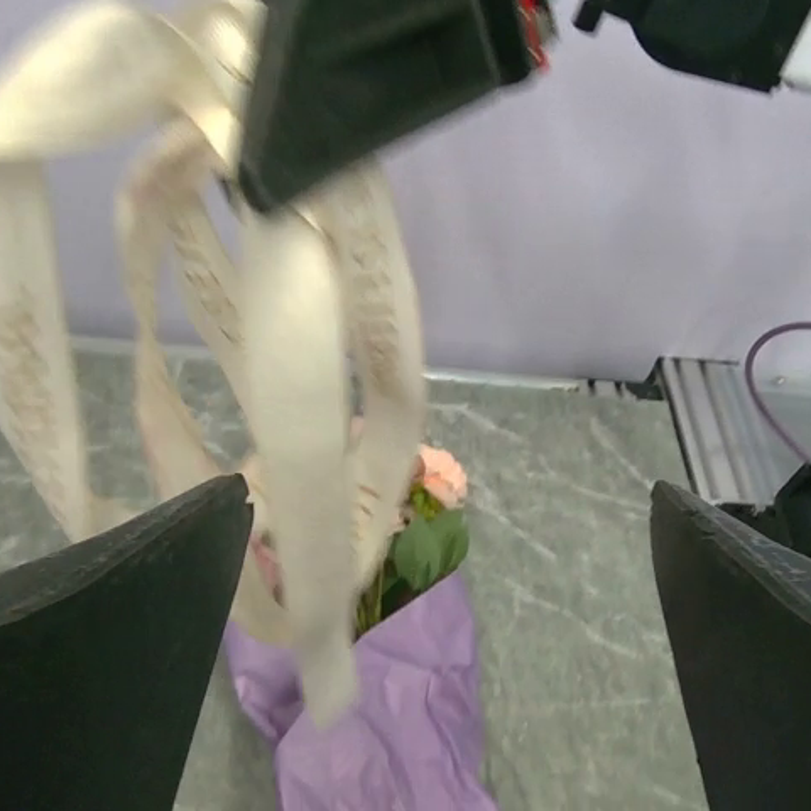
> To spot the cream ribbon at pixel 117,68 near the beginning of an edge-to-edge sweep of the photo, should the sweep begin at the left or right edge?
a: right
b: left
b
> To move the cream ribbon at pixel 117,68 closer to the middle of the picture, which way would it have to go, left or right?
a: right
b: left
a
